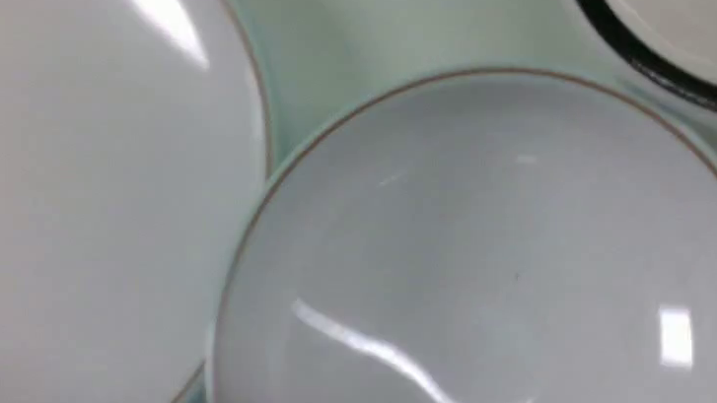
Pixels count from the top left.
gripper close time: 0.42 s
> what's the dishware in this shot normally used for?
serving or holding food
> Quick one: depth of the surface at (514, 385)? Give it in centimeters. Leave out the unit.
23.9
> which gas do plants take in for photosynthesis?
carbon dioxide
> How far is the surface at (148, 94) from where the picture was taken? Give it in centimeters. Leave out the unit.
26.7
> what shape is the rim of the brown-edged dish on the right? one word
round
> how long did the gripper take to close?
The gripper took 0.42 s to close.
> Report the depth value at the bowl seen at (499, 306). Give it in centimeters. Leave out the unit.
24.5
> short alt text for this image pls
glossy pale dishes on a light green surface
